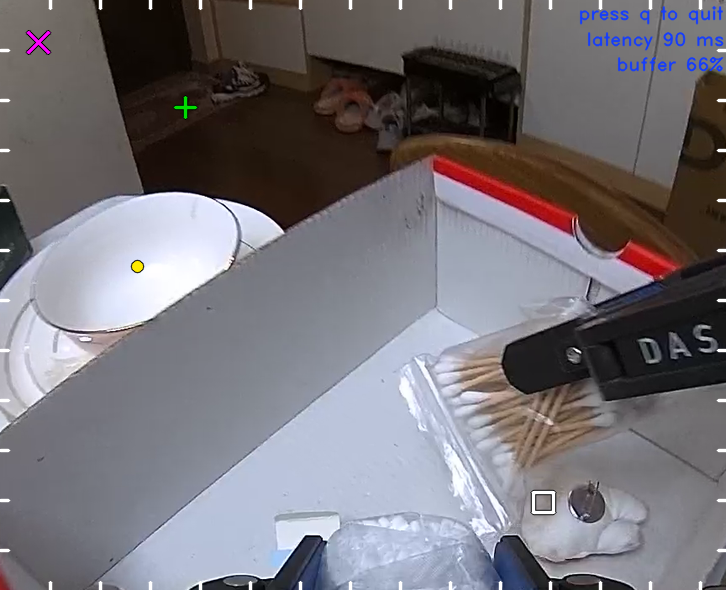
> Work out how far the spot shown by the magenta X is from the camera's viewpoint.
About 993 mm from the camera.
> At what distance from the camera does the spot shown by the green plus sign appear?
2612 mm from the camera.
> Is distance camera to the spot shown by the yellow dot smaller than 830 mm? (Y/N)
Y
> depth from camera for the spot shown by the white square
Close to 257 mm.
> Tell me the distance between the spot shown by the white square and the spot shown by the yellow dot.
251 mm or so.
